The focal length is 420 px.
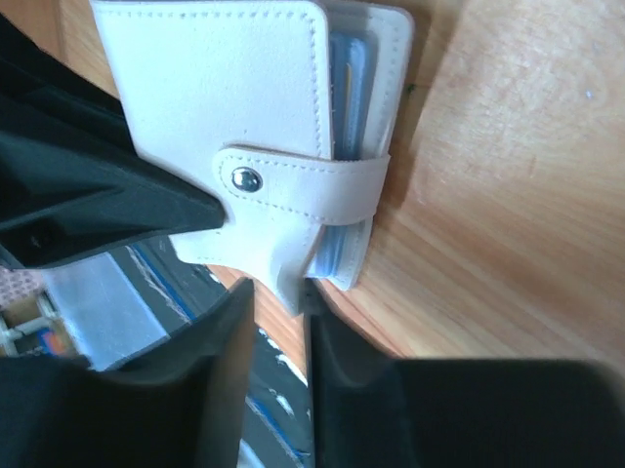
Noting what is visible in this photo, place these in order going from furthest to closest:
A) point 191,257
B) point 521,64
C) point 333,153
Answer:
point 191,257 > point 333,153 > point 521,64

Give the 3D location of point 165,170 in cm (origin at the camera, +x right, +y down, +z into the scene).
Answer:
(-5.0, -2.2, 14.0)

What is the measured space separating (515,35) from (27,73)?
14.5cm

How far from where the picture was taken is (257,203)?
13.8 centimetres

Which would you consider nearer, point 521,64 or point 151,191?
point 521,64

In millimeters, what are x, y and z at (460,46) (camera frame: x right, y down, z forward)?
(38, -49, 110)

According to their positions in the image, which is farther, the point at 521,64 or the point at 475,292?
the point at 475,292

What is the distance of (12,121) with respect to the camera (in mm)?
121

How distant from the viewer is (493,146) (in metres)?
0.112

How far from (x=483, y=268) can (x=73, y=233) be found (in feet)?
0.485

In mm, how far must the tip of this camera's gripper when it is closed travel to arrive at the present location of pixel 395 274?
42

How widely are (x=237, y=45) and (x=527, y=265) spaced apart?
3.77 inches

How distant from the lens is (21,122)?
0.403 ft

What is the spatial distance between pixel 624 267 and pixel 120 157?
0.145m

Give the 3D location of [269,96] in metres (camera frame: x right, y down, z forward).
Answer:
(-0.012, -0.037, 0.111)

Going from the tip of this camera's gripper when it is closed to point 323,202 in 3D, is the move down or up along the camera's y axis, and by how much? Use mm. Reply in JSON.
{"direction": "up", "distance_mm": 28}

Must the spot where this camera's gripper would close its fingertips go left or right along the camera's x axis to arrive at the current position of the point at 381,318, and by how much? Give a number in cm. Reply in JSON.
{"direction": "right", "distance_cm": 3.9}

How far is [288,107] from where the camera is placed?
0.112 metres

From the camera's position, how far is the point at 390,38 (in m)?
0.104

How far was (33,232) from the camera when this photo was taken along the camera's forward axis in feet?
0.503

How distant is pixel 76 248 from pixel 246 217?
7.0cm

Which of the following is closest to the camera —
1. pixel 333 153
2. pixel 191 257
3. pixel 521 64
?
pixel 521 64

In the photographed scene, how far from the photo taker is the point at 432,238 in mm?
135

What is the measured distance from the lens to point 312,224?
134 mm

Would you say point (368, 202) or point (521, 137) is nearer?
point (521, 137)

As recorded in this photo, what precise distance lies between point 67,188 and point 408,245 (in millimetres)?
119

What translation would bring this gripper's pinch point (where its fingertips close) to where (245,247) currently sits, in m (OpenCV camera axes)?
(-0.012, -0.014, 0.003)
